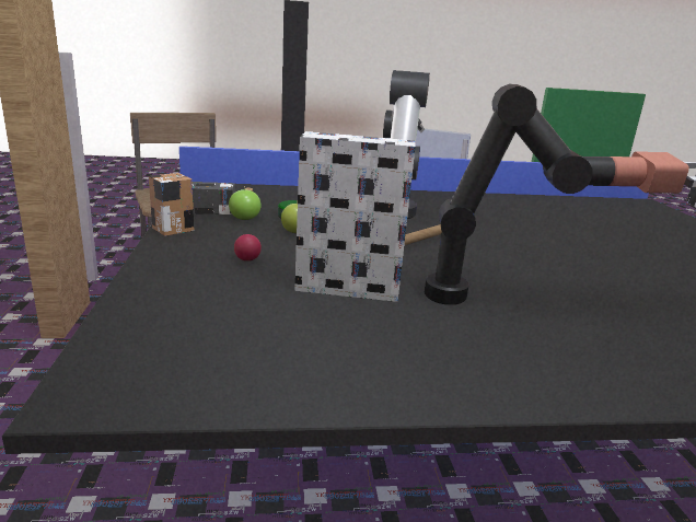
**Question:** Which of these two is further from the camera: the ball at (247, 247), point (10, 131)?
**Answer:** point (10, 131)

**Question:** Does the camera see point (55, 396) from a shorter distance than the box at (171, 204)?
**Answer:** Yes.

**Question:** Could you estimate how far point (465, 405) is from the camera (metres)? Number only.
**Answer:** 0.73

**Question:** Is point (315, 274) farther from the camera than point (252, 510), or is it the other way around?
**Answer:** point (252, 510)

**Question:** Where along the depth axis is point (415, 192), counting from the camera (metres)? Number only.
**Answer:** 1.78

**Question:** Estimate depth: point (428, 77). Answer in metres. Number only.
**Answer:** 1.44

